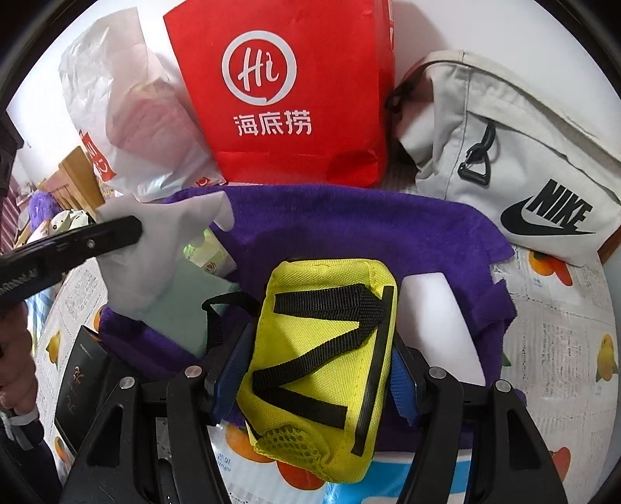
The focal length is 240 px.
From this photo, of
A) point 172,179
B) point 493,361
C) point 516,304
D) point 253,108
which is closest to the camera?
point 493,361

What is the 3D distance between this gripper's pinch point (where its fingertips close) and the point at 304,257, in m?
0.101

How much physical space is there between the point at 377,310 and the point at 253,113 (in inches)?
9.15

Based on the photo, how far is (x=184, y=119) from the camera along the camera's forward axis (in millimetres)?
255

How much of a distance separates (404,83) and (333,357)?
28.2cm

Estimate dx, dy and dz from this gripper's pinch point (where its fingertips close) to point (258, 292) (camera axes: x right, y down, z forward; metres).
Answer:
(-0.051, -0.011, 0.074)

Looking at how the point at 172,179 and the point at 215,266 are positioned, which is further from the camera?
the point at 172,179

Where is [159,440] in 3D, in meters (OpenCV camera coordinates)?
(-0.136, 0.153, 0.131)

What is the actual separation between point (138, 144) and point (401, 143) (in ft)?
1.055

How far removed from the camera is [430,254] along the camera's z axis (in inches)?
7.99

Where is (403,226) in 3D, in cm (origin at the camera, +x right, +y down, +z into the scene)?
(8.4, -3.5, 21.7)

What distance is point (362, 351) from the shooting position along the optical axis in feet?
0.311

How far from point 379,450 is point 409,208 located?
19.7 centimetres

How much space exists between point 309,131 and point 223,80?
11.4 centimetres

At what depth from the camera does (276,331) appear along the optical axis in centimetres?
11.4

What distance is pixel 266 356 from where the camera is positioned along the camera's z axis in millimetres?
109

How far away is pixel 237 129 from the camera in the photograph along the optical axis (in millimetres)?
237

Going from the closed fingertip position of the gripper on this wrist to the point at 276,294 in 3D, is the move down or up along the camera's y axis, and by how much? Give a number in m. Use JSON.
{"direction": "up", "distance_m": 0.020}

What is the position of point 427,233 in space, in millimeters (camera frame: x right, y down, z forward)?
(106, -29, 209)

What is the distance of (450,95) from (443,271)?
0.535 ft

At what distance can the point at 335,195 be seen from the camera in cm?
22.4

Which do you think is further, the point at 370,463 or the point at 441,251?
the point at 441,251

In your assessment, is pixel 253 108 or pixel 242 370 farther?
pixel 253 108

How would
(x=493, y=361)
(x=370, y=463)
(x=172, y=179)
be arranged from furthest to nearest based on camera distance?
(x=172, y=179) → (x=493, y=361) → (x=370, y=463)

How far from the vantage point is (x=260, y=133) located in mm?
232

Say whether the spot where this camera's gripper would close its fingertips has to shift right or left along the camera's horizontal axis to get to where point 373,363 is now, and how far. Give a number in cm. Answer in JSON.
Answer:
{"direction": "right", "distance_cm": 2.2}

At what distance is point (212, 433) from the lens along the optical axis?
139mm
